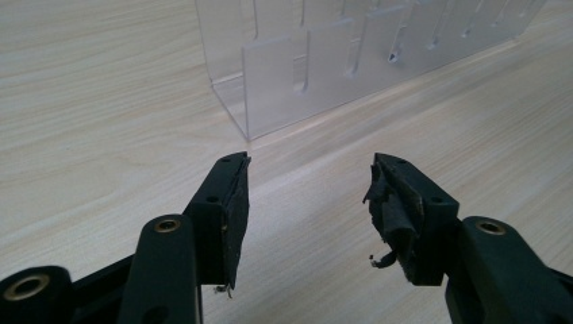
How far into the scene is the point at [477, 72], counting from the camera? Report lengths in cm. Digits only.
25.2
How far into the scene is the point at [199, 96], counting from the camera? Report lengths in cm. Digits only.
21.6
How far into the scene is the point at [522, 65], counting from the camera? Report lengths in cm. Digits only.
26.3
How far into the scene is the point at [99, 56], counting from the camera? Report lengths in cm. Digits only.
23.9
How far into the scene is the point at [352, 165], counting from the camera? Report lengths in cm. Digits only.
18.5
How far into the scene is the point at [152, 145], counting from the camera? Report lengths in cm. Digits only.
18.6
